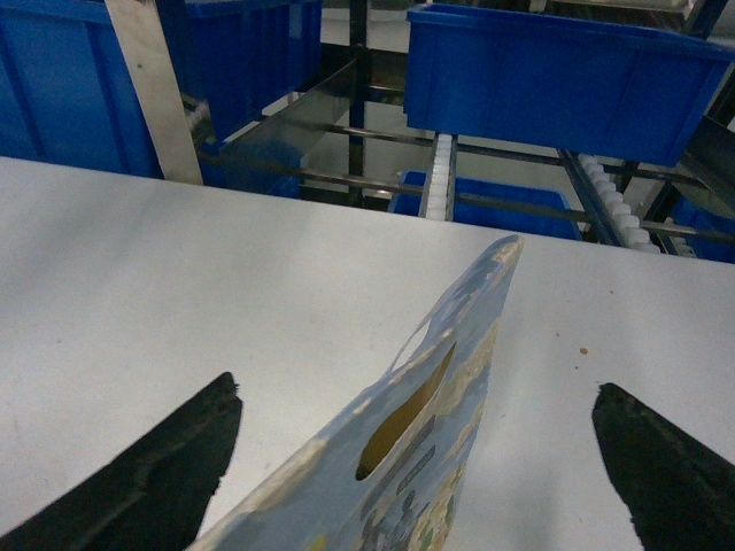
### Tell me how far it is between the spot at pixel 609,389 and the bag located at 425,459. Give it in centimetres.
6.6 cm

